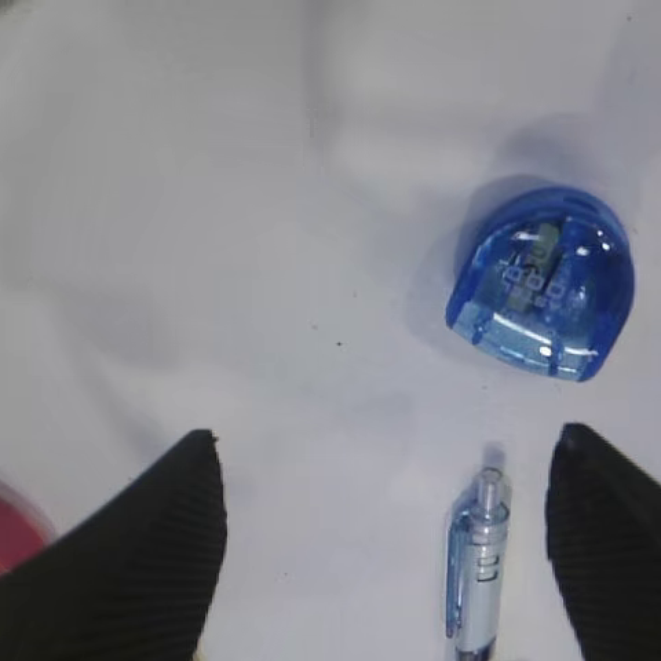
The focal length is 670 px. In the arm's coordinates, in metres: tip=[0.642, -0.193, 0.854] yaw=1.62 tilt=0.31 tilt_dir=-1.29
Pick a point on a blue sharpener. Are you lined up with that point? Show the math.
Blue sharpener: pixel (543, 296)
Where the gripper would land: (441, 303)
Offset right in the image ≈ 0.025 m
Offset up in the image ≈ 0.014 m
Image right, in the arm's axes = (cos(yaw), sin(yaw)) = (cos(1.62), sin(1.62)) = (-0.049, 0.999)
Image up, in the arm's axes = (-sin(yaw), cos(yaw)) = (-0.999, -0.049)
Move = offset right × image right + offset up × image up = 0.025 × (-0.049, 0.999) + 0.014 × (-0.999, -0.049) = (-0.015, 0.024) m
Target = tip + move = (0.642, -0.193) + (-0.015, 0.024) = (0.627, -0.169) m
Distance to move = √((-0.015)² + 0.024²) = 0.028 m
Lined up (within 0.02 m)? 0.028 ≥ 0.02, so no
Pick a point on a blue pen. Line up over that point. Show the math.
Blue pen: pixel (474, 576)
Where the gripper would land: (441, 303)
Offset right in the image ≈ 0.015 m
Offset up in the image ≈ -0.075 m
Image right, in the arm's axes = (cos(yaw), sin(yaw)) = (cos(1.62), sin(1.62)) = (-0.049, 0.999)
Image up, in the arm's axes = (-sin(yaw), cos(yaw)) = (-0.999, -0.049)
Move = offset right × image right + offset up × image up = 0.015 × (-0.049, 0.999) + (-0.075) × (-0.999, -0.049) = (0.074, 0.019) m
Target = tip + move = (0.642, -0.193) + (0.074, 0.019) = (0.716, -0.174) m
Distance to move = √(0.074² + 0.019²) = 0.076 m
Lined up before the move (within 0.02 m)? 0.076 ≥ 0.02, so no
